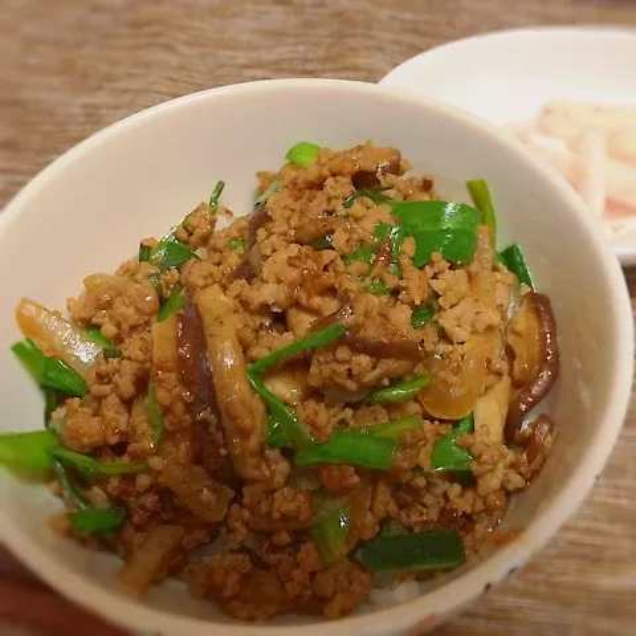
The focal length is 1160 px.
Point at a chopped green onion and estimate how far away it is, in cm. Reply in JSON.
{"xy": [414, 551], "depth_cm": 25.3}
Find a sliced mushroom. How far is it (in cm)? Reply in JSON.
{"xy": [233, 384], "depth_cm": 25.5}
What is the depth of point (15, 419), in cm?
26.8
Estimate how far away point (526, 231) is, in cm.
28.6
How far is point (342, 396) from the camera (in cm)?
25.9
